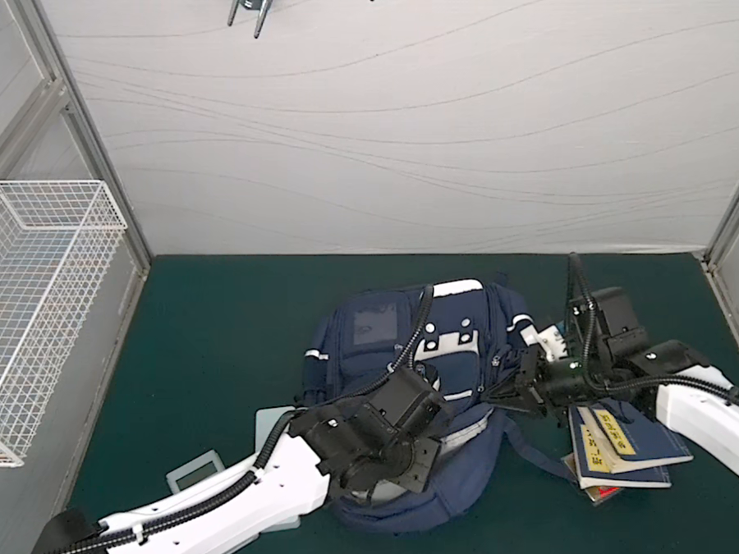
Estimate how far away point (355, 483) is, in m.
0.556
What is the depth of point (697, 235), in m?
1.244
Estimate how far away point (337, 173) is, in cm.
110.0
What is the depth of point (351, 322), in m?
1.074
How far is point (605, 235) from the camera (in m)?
1.239
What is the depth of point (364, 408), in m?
0.616
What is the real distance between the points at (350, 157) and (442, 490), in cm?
61.6
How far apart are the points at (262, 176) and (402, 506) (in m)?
0.653
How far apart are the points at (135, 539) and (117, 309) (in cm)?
86.6
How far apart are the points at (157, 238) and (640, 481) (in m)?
1.002
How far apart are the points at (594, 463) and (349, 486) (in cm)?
49.1
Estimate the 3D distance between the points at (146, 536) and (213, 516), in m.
0.050
